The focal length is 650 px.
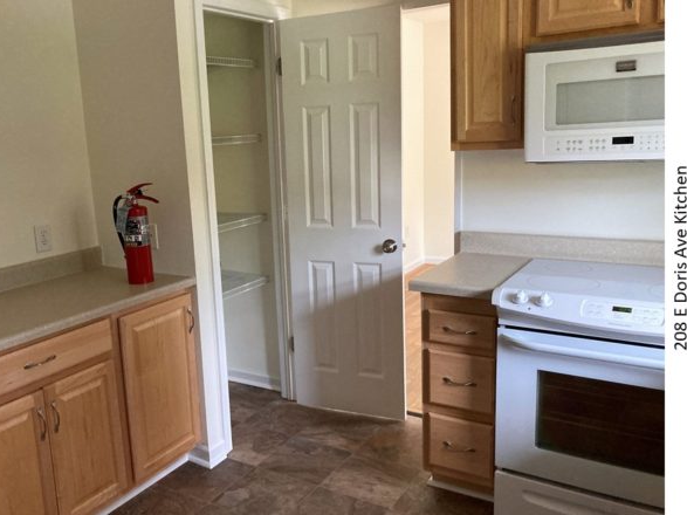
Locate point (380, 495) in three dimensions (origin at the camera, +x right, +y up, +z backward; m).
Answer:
(0.15, -0.95, -2.62)

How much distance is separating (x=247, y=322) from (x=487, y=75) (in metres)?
1.90

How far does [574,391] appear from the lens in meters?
2.18

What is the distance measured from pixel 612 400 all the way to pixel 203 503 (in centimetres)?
156

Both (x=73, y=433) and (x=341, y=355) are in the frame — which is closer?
(x=73, y=433)

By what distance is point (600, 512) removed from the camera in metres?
2.17

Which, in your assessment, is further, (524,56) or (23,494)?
(524,56)

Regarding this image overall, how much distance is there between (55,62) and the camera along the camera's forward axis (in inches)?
104

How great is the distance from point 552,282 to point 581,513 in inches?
29.7

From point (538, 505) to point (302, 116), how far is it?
195cm

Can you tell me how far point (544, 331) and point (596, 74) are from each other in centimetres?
85

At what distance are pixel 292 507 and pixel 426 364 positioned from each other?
77cm

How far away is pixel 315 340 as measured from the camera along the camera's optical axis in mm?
3358

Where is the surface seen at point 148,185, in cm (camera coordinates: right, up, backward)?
(-82, 30, -267)

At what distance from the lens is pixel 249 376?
3726 millimetres

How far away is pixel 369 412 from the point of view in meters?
3.29

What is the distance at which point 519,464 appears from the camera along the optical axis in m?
2.31

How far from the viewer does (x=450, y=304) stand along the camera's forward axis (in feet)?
7.86

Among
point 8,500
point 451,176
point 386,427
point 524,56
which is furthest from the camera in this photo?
point 451,176

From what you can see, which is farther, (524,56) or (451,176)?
(451,176)

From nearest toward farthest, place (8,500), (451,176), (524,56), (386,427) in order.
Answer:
(8,500) < (524,56) < (386,427) < (451,176)

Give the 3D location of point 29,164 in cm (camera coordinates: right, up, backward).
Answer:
(-129, 38, -256)

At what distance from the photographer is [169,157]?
260cm
